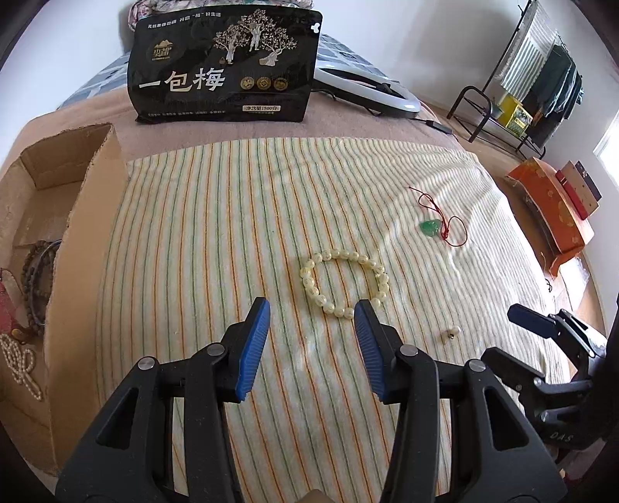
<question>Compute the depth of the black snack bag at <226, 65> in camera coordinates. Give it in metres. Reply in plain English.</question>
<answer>Around 0.207 m.</answer>
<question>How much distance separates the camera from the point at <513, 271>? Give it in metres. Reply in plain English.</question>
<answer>I'd estimate 0.231 m.</answer>
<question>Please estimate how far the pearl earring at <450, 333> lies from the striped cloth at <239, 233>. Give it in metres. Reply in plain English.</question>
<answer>It's about 0.190 m.</answer>
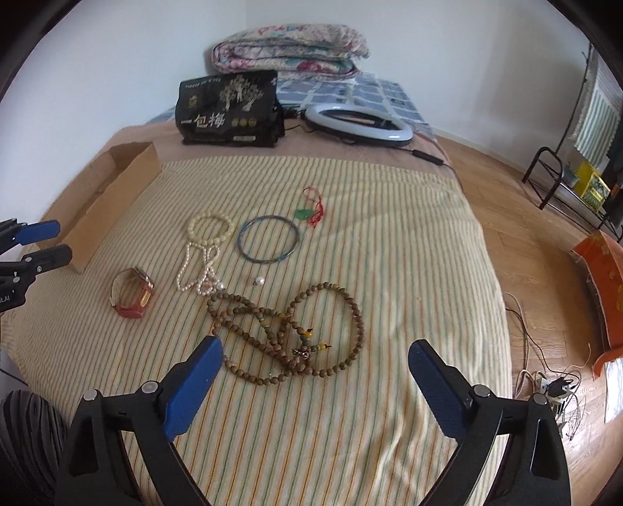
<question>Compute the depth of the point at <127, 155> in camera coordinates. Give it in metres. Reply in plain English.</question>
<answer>Around 0.337 m.</answer>
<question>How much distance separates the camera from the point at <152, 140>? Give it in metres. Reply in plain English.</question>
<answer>I'd estimate 0.456 m.</answer>
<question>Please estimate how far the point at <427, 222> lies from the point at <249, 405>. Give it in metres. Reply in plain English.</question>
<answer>It's about 0.301 m.</answer>
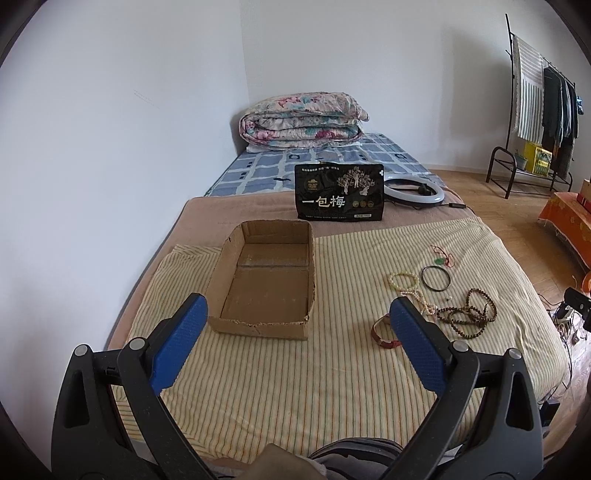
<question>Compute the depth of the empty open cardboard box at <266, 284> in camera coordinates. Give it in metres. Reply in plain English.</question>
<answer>Around 0.431 m.</answer>
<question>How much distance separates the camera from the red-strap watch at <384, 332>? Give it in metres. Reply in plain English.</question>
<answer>I'd estimate 0.330 m.</answer>
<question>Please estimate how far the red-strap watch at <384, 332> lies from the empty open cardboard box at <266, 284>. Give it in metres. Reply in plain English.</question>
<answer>It's about 0.236 m.</answer>
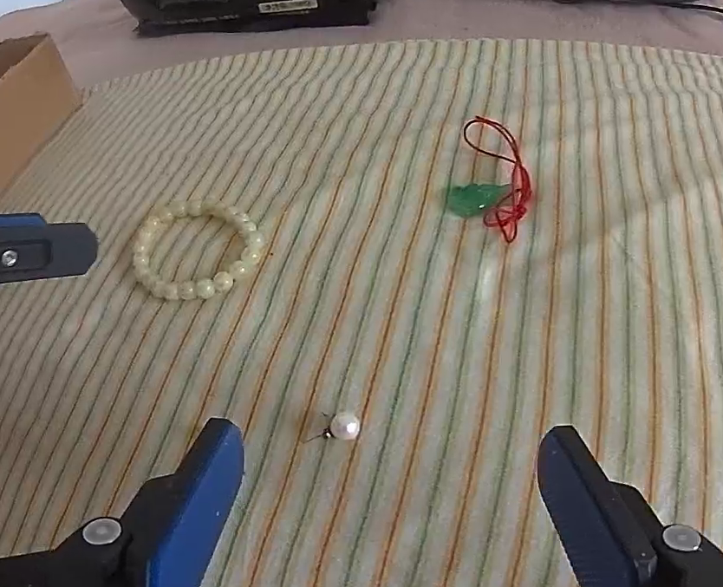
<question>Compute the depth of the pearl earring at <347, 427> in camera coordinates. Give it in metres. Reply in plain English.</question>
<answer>Around 0.161 m.</answer>
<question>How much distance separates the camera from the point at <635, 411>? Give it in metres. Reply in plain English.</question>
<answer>I'd estimate 0.148 m.</answer>
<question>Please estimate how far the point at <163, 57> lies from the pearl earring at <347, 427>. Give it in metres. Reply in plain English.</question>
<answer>It's about 0.341 m.</answer>
